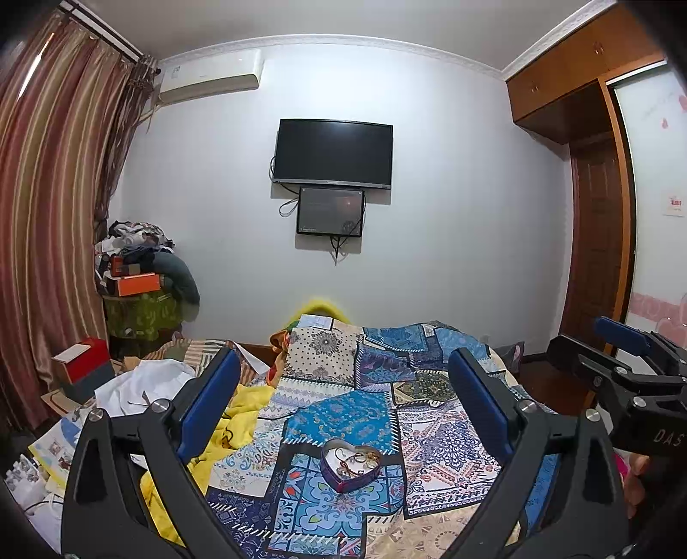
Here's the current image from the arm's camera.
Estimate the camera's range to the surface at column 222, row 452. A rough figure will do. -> approx. 0.4 metres
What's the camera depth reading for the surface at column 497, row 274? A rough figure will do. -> approx. 1.8 metres
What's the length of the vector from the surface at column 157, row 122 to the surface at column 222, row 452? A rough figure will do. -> approx. 2.3 metres
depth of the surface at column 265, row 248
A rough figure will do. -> approx. 1.7 metres
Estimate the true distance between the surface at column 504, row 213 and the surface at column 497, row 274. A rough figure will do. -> approx. 0.5 metres
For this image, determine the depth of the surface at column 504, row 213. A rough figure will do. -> approx. 1.7 metres
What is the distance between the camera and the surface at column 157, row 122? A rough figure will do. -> approx. 1.4 metres
